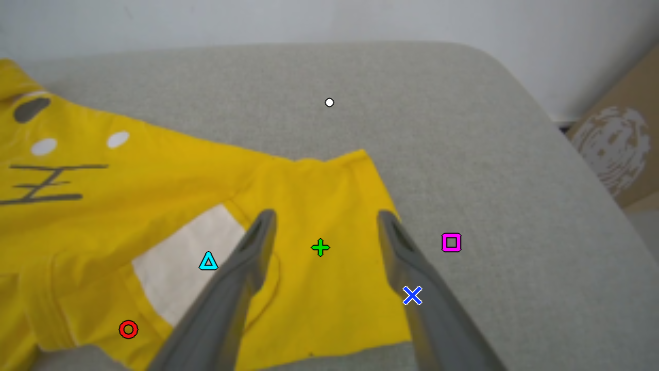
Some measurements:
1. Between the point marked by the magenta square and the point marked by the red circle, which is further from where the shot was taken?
The point marked by the magenta square
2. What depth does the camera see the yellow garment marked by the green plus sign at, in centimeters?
16.3 cm
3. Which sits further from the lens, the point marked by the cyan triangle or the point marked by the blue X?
The point marked by the cyan triangle
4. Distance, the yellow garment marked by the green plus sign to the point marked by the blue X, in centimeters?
9.5 cm
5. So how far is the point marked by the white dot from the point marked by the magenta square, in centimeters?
16.7 cm
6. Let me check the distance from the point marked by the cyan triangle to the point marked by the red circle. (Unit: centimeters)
5.0 cm
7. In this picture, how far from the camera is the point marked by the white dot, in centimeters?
25.0 cm
